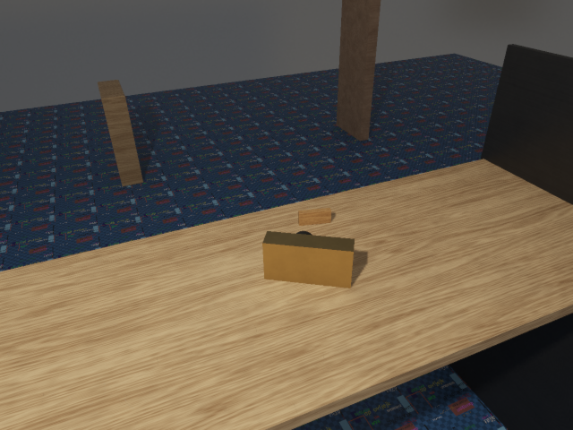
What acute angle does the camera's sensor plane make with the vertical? 32°
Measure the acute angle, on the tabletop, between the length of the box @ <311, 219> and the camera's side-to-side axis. 9°
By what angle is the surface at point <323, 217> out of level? 90°
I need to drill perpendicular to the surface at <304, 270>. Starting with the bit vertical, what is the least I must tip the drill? 90°
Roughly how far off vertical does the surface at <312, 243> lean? 89°
